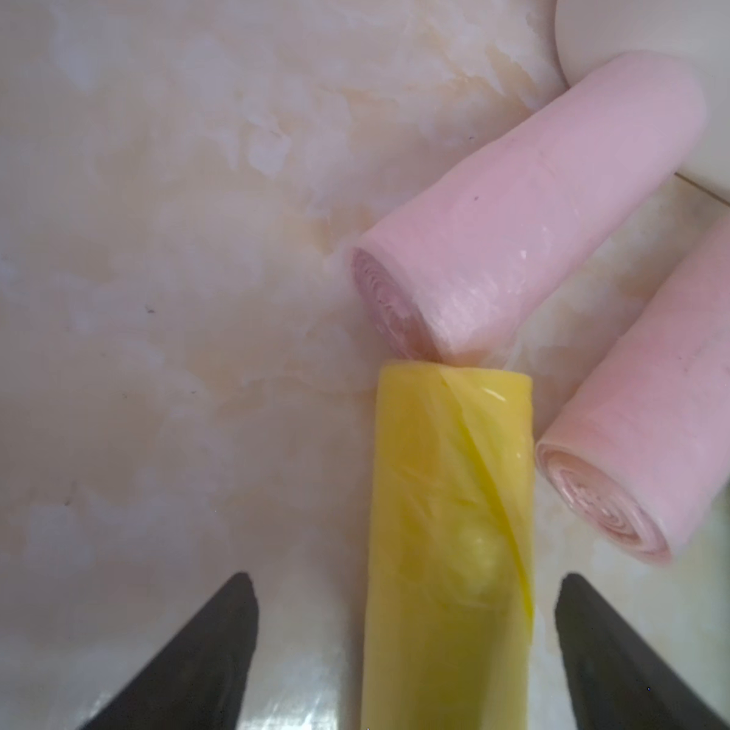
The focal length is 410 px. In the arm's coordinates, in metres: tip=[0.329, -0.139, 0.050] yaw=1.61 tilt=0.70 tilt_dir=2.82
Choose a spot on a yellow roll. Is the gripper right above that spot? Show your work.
Yellow roll: pixel (449, 591)
Spot straight below the gripper: (397, 583)
Gap right in the image ≈ 0.012 m
Gap up in the image ≈ 0.000 m
Image right, in the arm's axes = (cos(yaw), sin(yaw)) = (cos(1.61), sin(1.61)) = (-0.039, 0.999)
Image up, in the arm's axes = (-sin(yaw), cos(yaw)) = (-0.999, -0.039)
Move = gap right · image right + gap up · image up = 0.012 · (-0.039, 0.999) + 0.000 · (-0.999, -0.039) = (0.000, 0.012) m
Goal = tip + move = (0.329, -0.139) + (0.000, 0.012) = (0.329, -0.127) m
Distance to move = √(0.000² + 0.012²) = 0.012 m
Lined up (within 0.02 m)? 0.012 < 0.02, so yes
